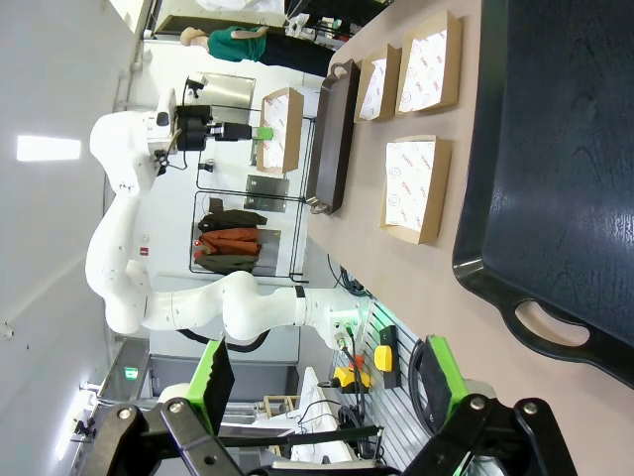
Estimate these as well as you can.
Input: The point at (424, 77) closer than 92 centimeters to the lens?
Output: Yes.
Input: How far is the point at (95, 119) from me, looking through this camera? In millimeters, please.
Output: 3013 millimeters from the camera.
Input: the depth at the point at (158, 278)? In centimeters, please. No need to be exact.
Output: 432 centimeters.
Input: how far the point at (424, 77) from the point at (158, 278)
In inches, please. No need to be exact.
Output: I'd say 176 inches.
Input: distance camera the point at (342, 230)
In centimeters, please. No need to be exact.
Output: Around 84 centimeters.
